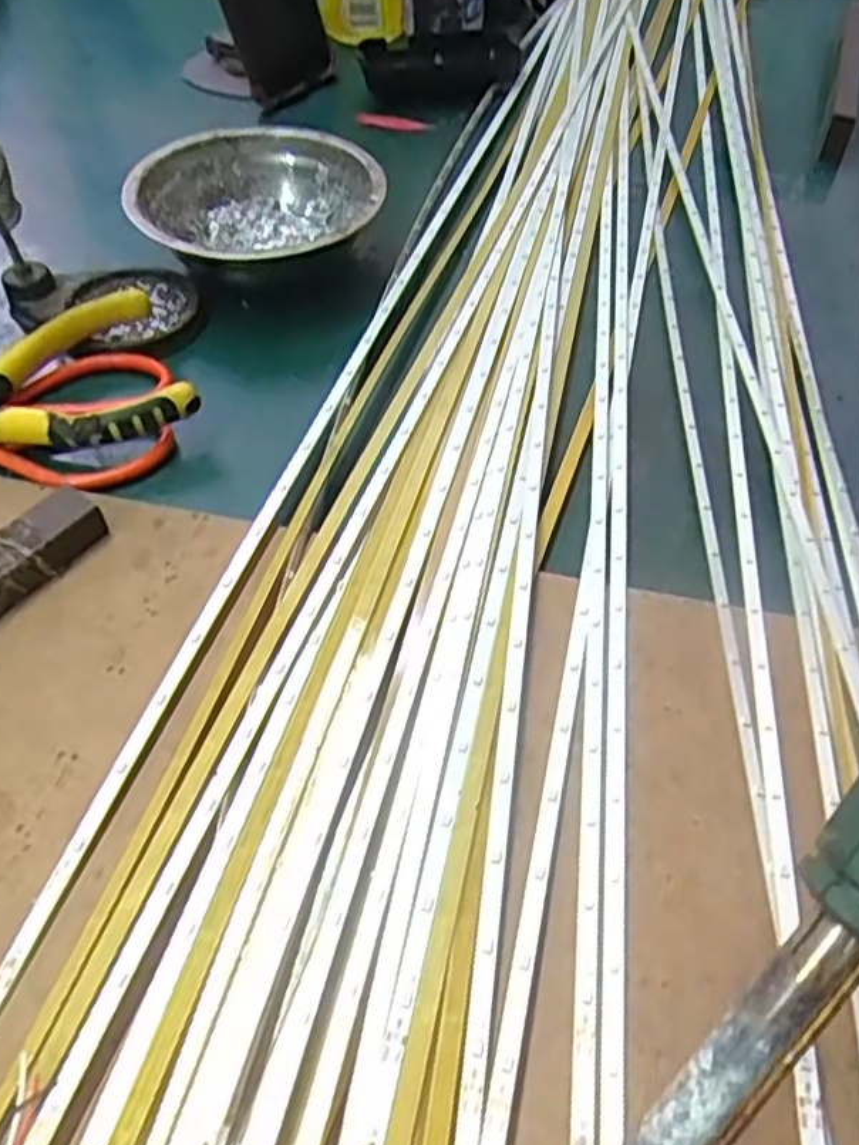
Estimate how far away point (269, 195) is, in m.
0.432
